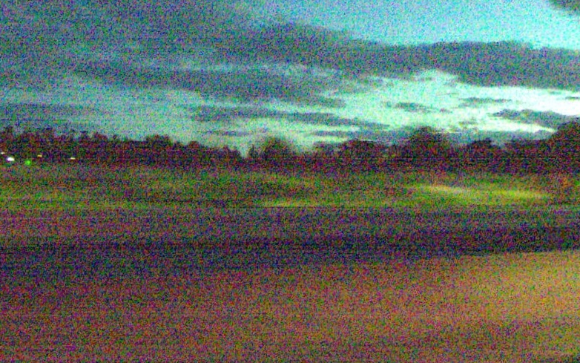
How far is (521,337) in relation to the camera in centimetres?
607

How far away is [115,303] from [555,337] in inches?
153

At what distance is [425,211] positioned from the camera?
90.6 ft

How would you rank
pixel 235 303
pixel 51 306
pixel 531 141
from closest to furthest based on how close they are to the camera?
pixel 51 306 < pixel 235 303 < pixel 531 141

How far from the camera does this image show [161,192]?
2785cm

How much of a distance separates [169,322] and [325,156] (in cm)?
4022

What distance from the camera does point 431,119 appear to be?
5076 centimetres

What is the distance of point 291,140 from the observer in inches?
1713

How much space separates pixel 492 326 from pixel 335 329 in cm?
158

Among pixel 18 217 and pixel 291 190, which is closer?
pixel 18 217

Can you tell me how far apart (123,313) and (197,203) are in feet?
76.0

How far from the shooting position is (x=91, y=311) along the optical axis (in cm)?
391

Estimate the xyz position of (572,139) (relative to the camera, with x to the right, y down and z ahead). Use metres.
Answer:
(20.90, -3.07, 59.50)

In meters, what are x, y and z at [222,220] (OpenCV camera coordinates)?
(-1.89, 1.03, 20.23)

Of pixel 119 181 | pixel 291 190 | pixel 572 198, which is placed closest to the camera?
pixel 119 181

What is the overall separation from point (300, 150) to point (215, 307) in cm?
3959

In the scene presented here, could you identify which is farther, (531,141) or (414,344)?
(531,141)

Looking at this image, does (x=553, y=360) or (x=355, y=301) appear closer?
(x=355, y=301)

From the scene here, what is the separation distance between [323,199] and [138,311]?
26129 mm

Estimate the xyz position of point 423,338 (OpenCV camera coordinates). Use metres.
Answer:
(0.92, 1.08, 5.49)

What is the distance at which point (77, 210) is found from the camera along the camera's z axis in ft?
71.6

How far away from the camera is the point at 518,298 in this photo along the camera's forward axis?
628 centimetres

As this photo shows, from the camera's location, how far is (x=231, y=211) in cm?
2395
